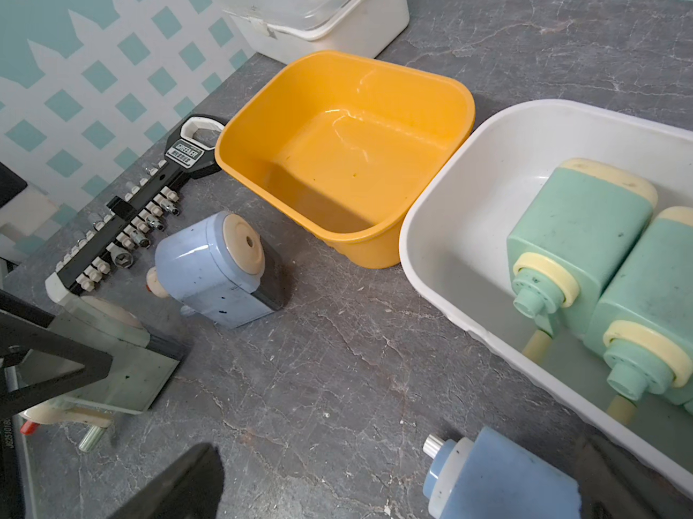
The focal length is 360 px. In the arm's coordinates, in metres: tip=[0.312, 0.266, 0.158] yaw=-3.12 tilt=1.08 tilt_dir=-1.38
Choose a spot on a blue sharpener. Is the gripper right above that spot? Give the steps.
Blue sharpener: pixel (505, 516)
Where the gripper would land: (445, 491)
Offset right in the picture ≈ 0.023 m
Offset up in the picture ≈ -0.007 m
Picture right, in the arm's axes = (cos(yaw), sin(yaw)) = (cos(-3.12), sin(-3.12)) = (-1.000, -0.022)
Picture up, in the arm's axes = (-sin(yaw), cos(yaw)) = (0.022, -1.000)
Move = offset right · picture right + offset up · picture up = 0.023 · (-1.000, -0.022) + (-0.007) · (0.022, -1.000) = (-0.023, 0.006) m
New position = tip + move = (0.312, 0.266) + (-0.023, 0.006) = (0.289, 0.272) m
Length of the move = √((-0.023)² + 0.006²) = 0.024 m
Lined up (within 0.02 m)? 0.024 ≥ 0.02, so no
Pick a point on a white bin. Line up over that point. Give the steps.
White bin: pixel (443, 266)
Where the gripper would land: (445, 491)
Offset right in the picture ≈ -0.004 m
Offset up in the picture ≈ 0.151 m
Picture right, in the arm's axes = (cos(yaw), sin(yaw)) = (cos(-3.12), sin(-3.12)) = (-1.000, -0.022)
Picture up, in the arm's axes = (-sin(yaw), cos(yaw)) = (0.022, -1.000)
Move = offset right · picture right + offset up · picture up = -0.004 · (-1.000, -0.022) + 0.151 · (0.022, -1.000) = (0.007, -0.151) m
New position = tip + move = (0.312, 0.266) + (0.007, -0.151) = (0.319, 0.115) m
Length of the move = √(0.007² + (-0.151)²) = 0.151 m
Lined up already (within 0.02 m)? 0.151 ≥ 0.02, so no
